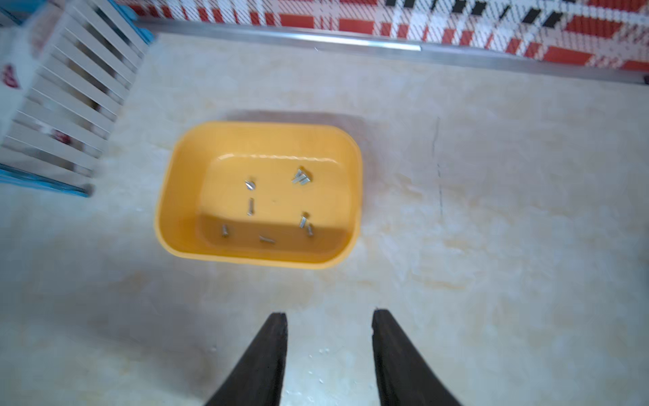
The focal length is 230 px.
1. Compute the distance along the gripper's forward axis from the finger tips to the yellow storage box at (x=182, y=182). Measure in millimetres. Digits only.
221
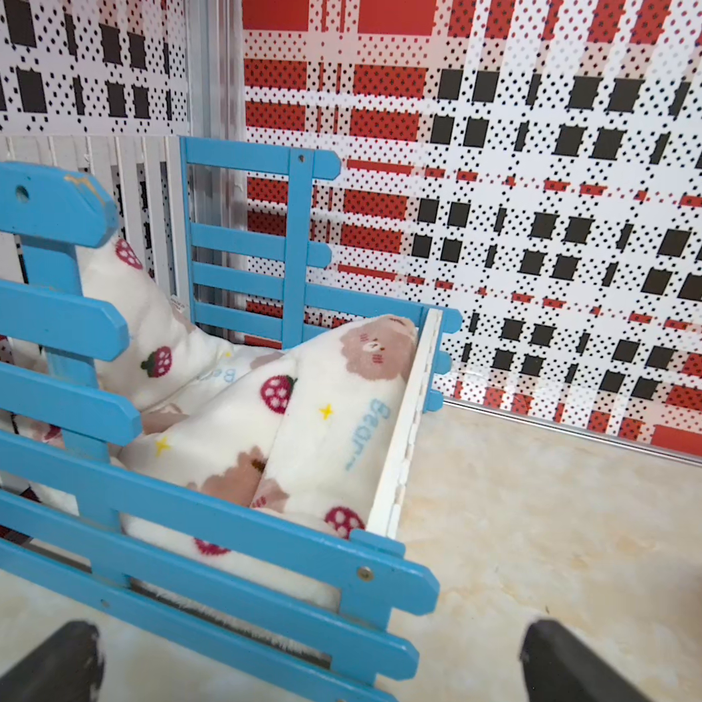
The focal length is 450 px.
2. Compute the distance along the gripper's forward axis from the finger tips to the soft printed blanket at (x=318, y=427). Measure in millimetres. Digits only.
194
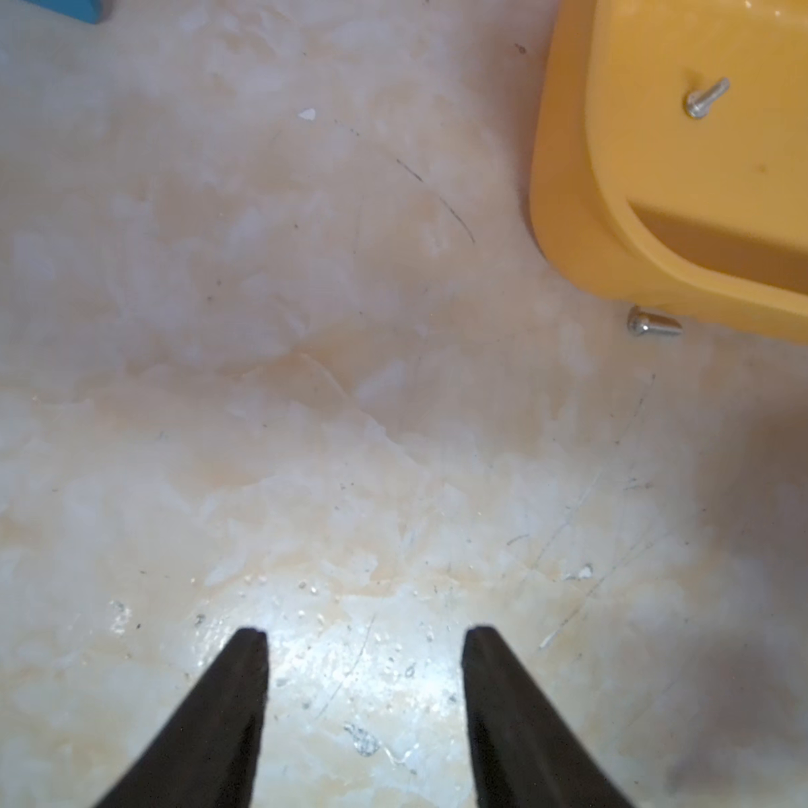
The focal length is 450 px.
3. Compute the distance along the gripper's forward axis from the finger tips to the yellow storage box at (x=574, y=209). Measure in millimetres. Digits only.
105
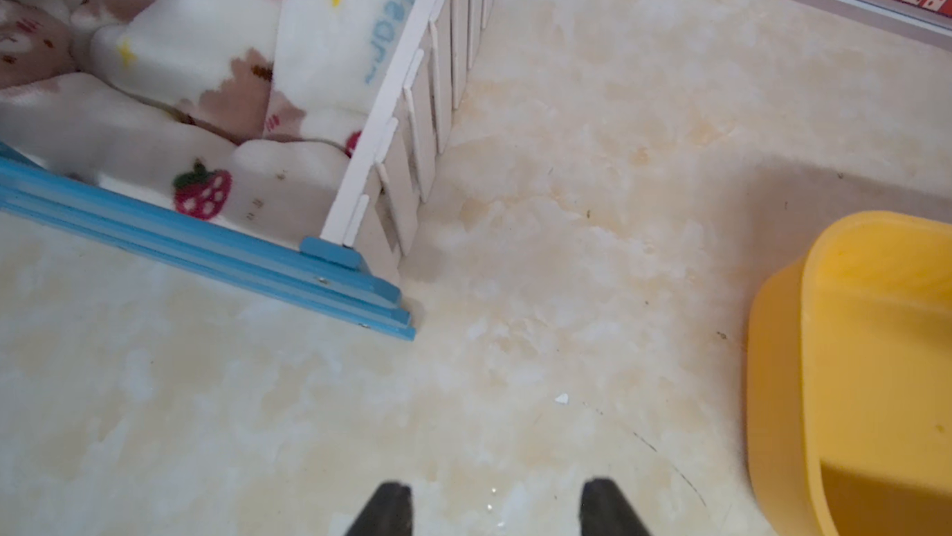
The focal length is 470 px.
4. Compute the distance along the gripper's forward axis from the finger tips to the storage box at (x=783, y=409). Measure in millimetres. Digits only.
92
